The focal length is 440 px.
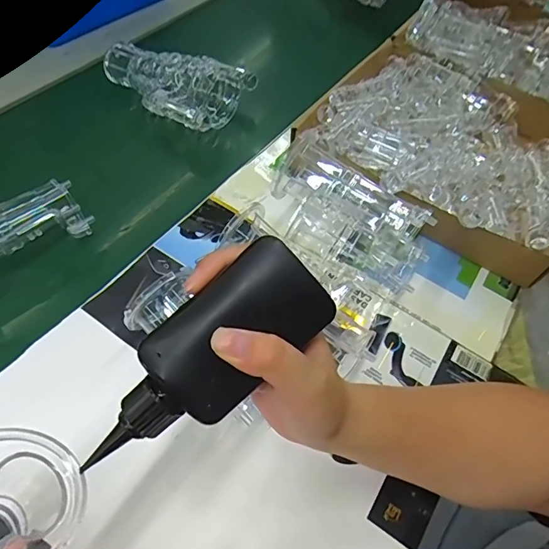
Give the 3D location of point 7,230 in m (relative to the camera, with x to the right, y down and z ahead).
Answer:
(-0.244, -0.040, 0.404)

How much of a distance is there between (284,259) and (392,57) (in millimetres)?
539

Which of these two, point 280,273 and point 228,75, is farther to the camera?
point 228,75

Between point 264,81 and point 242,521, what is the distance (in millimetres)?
1135

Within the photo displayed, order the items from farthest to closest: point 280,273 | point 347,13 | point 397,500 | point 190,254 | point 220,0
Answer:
point 220,0
point 347,13
point 190,254
point 397,500
point 280,273

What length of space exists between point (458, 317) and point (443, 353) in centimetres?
4.7

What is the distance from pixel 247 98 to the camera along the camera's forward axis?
4.092 feet

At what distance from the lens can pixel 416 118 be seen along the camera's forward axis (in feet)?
1.838

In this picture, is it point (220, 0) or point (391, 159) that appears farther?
point (220, 0)

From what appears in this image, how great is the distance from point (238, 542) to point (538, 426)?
23.1 centimetres

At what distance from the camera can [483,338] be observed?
1.390ft

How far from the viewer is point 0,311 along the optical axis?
44.6 cm

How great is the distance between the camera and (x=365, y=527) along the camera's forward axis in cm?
32.3

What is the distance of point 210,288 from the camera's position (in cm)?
21.1

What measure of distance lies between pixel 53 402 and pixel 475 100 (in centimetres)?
60.4

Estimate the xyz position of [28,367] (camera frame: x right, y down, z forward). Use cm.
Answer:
(-20.5, 7.8, 37.0)

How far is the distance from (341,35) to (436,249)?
2.234 ft

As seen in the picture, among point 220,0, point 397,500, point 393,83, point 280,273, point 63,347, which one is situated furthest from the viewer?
point 220,0

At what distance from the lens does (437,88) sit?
0.574 m

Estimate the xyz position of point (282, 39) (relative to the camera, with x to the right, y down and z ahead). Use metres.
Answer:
(0.019, -0.580, 1.094)

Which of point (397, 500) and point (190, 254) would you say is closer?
point (397, 500)

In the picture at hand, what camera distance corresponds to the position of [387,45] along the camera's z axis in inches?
24.60

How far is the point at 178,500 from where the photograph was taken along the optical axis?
0.312m
